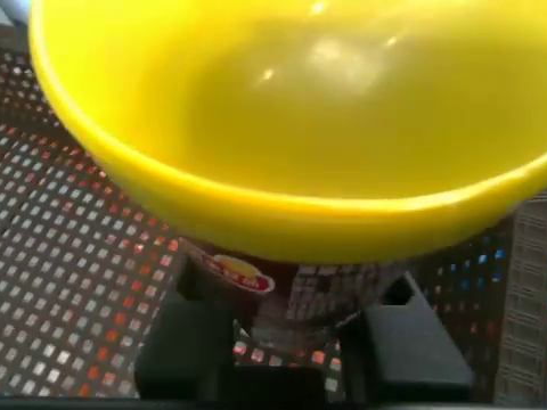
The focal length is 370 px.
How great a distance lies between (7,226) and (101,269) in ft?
0.280

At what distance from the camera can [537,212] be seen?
17.1 centimetres

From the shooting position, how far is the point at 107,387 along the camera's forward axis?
21.0 centimetres

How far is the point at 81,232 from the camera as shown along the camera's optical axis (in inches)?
9.99

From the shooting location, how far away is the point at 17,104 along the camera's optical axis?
10.96 inches

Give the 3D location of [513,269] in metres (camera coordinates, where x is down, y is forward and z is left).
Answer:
(0.027, 0.160, -0.100)

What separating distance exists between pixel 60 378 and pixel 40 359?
0.75 inches

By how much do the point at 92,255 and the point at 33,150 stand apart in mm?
115

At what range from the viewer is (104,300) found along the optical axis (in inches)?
9.14

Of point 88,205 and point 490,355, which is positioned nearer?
point 490,355

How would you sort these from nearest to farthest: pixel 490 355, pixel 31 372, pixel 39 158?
pixel 490 355 → pixel 31 372 → pixel 39 158

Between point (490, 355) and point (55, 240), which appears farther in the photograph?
point (55, 240)

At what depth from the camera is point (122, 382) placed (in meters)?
0.211

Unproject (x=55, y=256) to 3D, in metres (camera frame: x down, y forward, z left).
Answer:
(0.036, 0.246, 0.151)

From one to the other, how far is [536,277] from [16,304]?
0.949 feet

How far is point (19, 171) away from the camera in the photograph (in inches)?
10.99

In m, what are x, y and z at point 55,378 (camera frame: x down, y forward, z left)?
(0.104, 0.212, 0.131)

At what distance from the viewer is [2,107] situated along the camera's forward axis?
28.8cm

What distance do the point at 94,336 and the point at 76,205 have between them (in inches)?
3.81

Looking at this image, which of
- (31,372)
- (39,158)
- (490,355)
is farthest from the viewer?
(39,158)

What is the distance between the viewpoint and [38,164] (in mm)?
283
